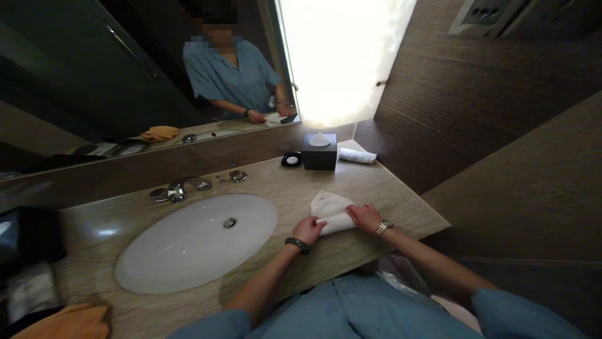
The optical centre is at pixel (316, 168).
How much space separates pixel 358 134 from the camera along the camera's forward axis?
723 millimetres

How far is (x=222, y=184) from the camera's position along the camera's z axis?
2.041 ft

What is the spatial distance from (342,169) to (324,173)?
80mm

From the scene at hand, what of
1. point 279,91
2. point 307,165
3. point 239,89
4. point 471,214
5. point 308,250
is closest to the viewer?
point 308,250

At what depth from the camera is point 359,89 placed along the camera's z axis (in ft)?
1.487

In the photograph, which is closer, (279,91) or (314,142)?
(314,142)

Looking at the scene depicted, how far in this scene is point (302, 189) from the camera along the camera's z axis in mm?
574

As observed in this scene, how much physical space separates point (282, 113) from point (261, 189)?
69.7 cm

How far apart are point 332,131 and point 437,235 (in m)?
0.689

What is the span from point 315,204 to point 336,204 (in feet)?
0.245

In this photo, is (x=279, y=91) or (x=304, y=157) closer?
(x=304, y=157)

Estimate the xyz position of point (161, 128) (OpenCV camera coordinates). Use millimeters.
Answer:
(-920, -317, 886)

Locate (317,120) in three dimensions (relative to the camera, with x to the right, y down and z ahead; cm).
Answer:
(0.1, -21.8, 50.7)

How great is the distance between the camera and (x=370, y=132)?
0.628 metres

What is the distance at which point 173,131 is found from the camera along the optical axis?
35.75 inches

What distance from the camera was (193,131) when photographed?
3.117ft

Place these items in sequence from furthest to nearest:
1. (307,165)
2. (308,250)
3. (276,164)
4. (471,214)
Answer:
(276,164) → (307,165) → (471,214) → (308,250)

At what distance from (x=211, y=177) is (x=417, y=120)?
2.626 ft

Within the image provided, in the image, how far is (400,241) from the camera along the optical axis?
0.333 meters

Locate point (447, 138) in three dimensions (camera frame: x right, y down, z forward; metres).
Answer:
(0.320, -0.100, 0.367)

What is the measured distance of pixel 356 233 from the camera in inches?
18.62

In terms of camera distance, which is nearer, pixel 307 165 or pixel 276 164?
pixel 307 165

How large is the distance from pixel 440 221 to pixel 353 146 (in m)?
0.520
